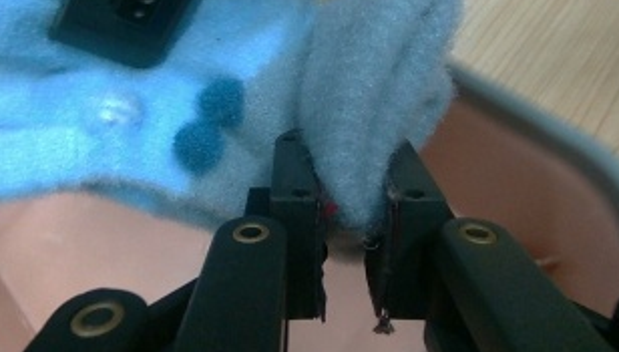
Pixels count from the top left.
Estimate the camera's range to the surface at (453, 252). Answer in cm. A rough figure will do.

Roughly 7 cm.

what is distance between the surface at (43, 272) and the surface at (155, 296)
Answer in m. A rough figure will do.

Roughly 0.07 m.

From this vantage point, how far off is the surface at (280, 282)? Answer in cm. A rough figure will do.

Roughly 6 cm.

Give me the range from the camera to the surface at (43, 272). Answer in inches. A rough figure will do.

Roughly 9 in.

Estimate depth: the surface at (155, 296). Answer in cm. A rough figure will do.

Roughly 21 cm.

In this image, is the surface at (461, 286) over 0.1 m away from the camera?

No.

